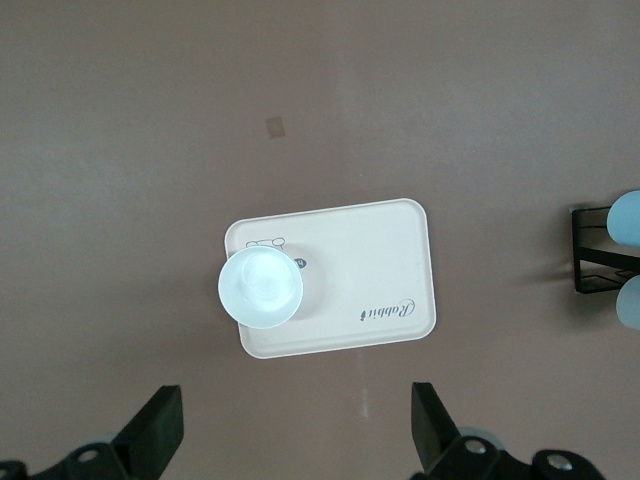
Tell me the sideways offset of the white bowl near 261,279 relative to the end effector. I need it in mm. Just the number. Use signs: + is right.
-83
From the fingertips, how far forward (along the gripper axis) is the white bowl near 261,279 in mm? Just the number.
416
